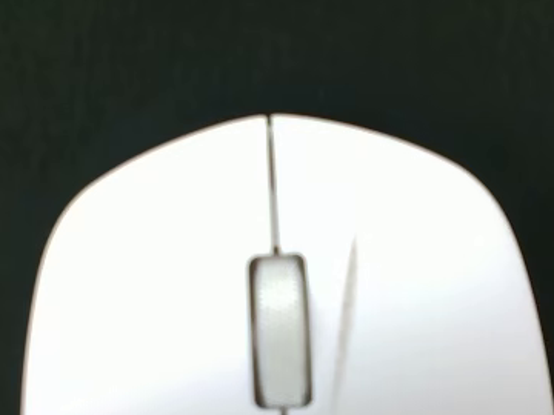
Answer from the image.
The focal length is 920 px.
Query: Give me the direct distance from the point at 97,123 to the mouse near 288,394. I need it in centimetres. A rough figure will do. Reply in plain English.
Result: A straight line from the point at 97,123 to the mouse near 288,394 would be 6 cm long.
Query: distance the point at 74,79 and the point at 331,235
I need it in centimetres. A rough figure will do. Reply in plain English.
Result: The segment joining the point at 74,79 and the point at 331,235 has a length of 5 cm.
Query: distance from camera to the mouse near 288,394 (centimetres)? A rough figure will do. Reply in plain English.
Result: From the lens, the mouse near 288,394 is about 10 cm away.
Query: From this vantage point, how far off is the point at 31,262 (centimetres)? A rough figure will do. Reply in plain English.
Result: Along the camera's viewing axis, the point at 31,262 is 14 cm out.
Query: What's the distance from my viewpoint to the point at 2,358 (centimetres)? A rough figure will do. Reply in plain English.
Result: The point at 2,358 lies at roughly 14 cm from the camera.
